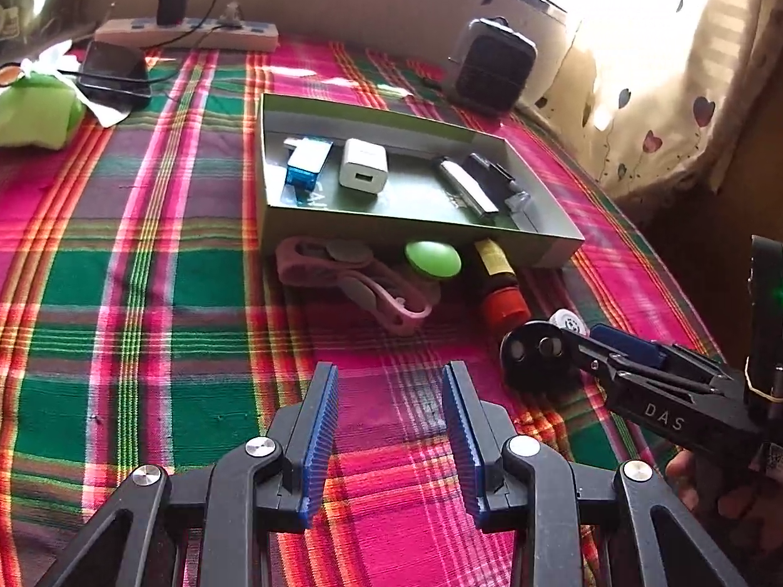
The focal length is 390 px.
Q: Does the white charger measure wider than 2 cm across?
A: yes
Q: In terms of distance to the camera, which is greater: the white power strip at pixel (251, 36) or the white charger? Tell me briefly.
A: The white power strip, it's more distant.
